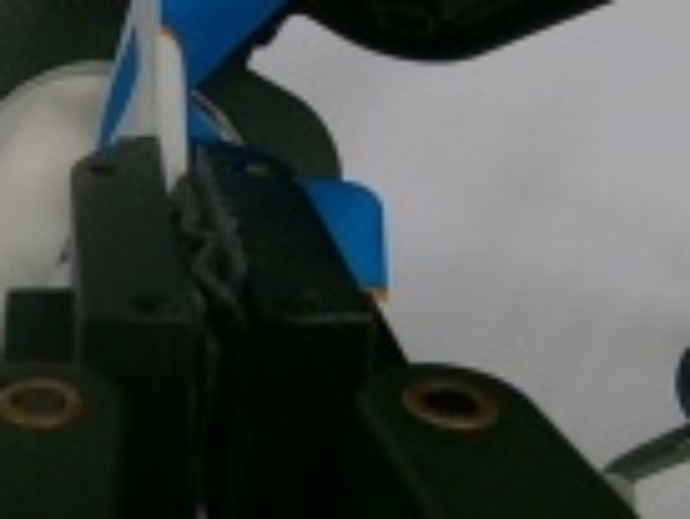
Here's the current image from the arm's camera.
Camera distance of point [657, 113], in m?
About 0.353 metres
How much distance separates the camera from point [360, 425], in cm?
About 7.8 centimetres
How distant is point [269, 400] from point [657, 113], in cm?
About 29.1 centimetres
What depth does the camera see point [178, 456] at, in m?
About 0.084 metres
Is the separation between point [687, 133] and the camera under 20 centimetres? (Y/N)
N
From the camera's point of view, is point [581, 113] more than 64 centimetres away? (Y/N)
N
